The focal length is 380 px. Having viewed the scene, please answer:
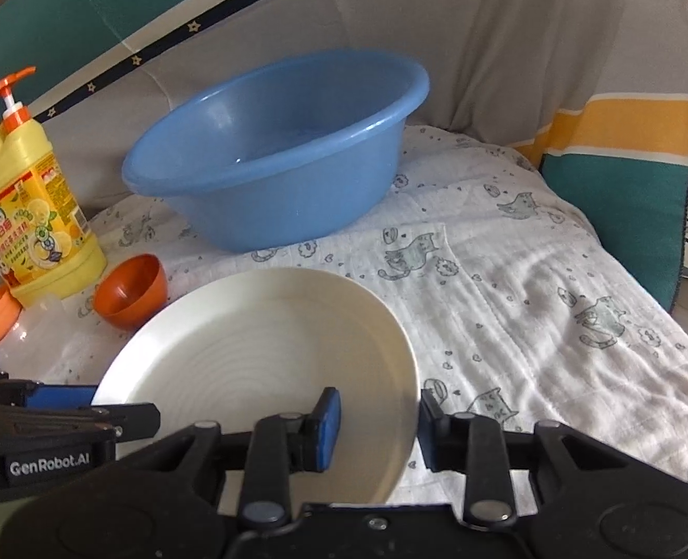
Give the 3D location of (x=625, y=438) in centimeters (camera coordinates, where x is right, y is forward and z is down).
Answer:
(12.3, 12.6, 6.8)

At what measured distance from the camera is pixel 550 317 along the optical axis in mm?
191

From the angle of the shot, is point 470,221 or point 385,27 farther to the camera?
point 385,27

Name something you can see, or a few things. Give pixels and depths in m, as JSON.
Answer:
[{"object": "large white plate", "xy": [267, 346], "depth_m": 0.190}]

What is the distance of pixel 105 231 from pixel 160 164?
15.6 cm

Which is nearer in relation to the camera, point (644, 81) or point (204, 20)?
point (644, 81)

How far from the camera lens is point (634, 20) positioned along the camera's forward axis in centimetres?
20.2

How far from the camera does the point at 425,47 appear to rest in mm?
364

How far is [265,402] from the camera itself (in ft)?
0.56

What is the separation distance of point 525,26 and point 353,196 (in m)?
0.29

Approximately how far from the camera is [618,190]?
266 mm

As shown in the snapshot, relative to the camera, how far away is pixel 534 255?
234 millimetres

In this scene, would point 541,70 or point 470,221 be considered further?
point 541,70

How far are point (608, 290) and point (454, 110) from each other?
11.80 inches

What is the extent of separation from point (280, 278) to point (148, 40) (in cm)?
37.6

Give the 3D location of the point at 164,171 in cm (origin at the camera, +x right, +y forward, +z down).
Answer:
(-16.7, 32.2, -10.1)

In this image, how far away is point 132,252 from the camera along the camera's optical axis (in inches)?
15.11

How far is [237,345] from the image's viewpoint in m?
0.20
